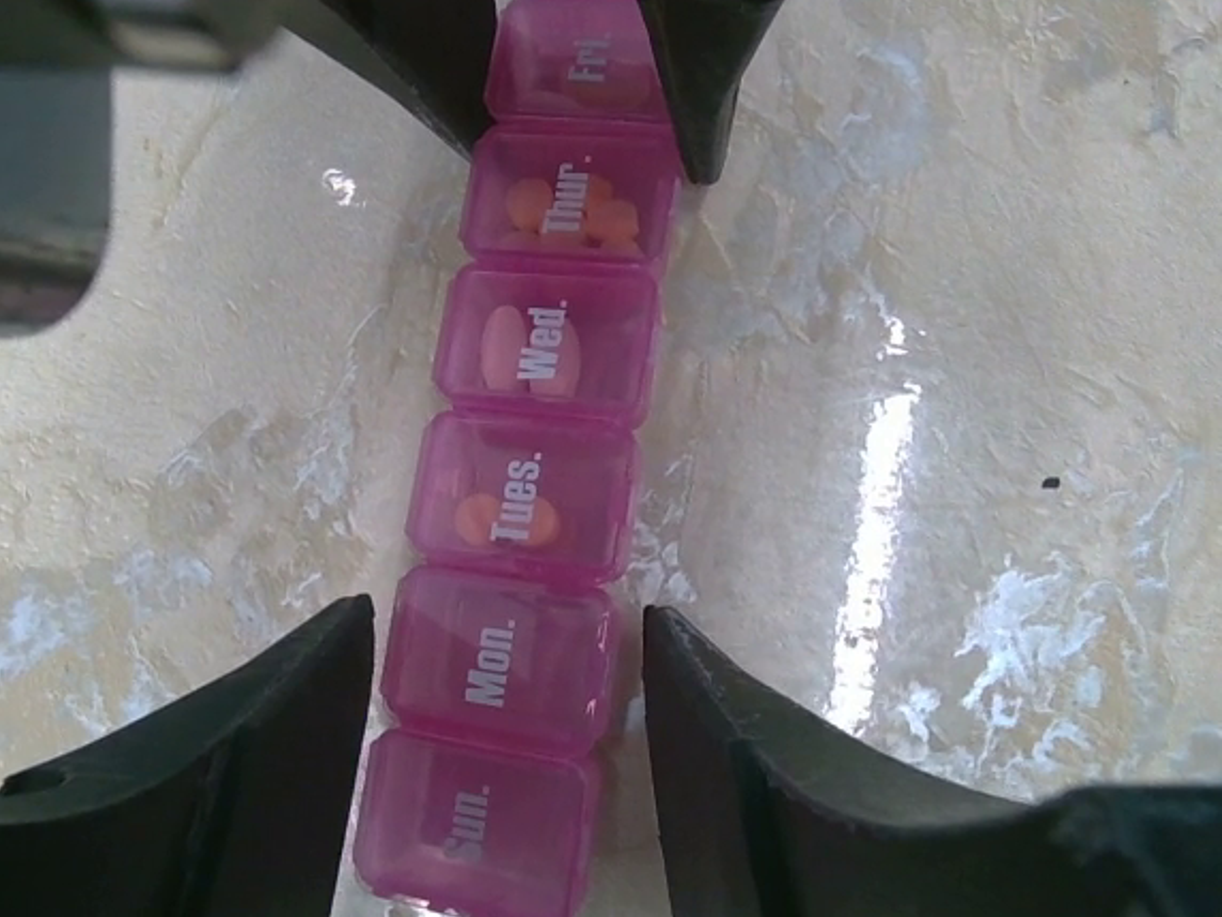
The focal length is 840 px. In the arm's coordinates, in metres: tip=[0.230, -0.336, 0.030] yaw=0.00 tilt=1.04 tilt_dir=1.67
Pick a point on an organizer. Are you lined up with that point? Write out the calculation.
Organizer: at (518, 503)
Spot straight below the gripper: (506, 625)
Gap right in the picture ≈ 0.004 m
Gap up in the picture ≈ 0.021 m
Picture right, in the arm's axes = (cos(yaw), sin(yaw)) = (cos(0.00), sin(0.00)) = (1.000, 0.000)
Picture up, in the arm's axes = (-sin(yaw), cos(yaw)) = (0.000, 1.000)
Move = gap right × picture right + gap up × picture up = 0.004 × (1.000, 0.000) + 0.021 × (0.000, 1.000) = (0.004, 0.021) m
Target = tip + move = (0.230, -0.336) + (0.004, 0.021) = (0.234, -0.315) m
Length of the move = √(0.004² + 0.021²) = 0.021 m
Lined up (within 0.02 m)? 0.021 ≥ 0.02, so no
